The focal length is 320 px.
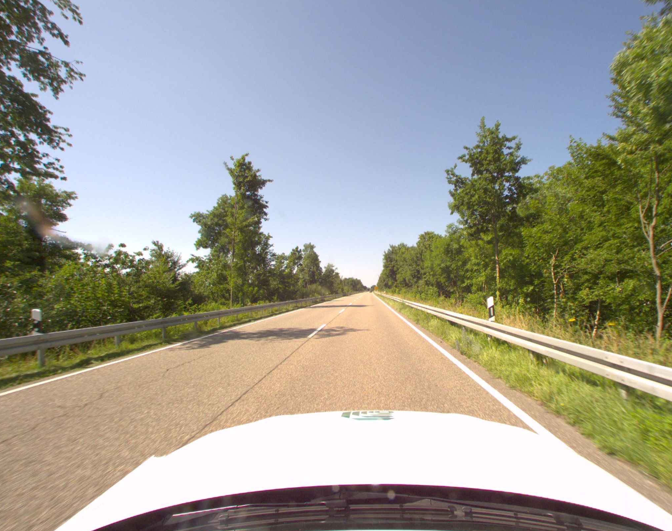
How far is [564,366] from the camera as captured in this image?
5001 mm

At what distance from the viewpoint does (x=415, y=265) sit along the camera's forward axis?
141 ft

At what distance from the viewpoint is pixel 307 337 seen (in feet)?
34.7

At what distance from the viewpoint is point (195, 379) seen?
19.0 ft

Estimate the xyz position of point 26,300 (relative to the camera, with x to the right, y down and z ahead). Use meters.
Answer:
(-9.83, 1.15, 11.14)

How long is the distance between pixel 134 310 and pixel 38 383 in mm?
16845

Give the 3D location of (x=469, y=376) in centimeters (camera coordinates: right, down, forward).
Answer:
(225, 183, 511)

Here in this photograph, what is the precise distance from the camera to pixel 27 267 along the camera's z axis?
39.2 feet

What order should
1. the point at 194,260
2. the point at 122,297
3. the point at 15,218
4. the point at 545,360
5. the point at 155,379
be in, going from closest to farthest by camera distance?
1. the point at 545,360
2. the point at 155,379
3. the point at 122,297
4. the point at 15,218
5. the point at 194,260

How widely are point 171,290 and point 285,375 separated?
1949cm

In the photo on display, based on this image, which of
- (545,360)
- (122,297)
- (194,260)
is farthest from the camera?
(194,260)

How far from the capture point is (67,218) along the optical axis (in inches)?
1167

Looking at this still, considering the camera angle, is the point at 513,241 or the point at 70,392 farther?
the point at 513,241

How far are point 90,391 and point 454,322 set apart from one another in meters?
9.83

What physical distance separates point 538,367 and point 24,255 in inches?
627

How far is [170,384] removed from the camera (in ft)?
18.2

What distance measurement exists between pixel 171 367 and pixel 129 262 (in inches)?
630

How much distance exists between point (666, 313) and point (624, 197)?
3.88 m

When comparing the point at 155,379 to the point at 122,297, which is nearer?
the point at 155,379

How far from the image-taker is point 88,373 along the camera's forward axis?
6.61m

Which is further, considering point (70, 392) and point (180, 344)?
point (180, 344)

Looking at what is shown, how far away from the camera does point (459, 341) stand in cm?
788

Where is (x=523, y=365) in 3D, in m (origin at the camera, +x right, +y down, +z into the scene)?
(3.12, 1.63, 4.99)
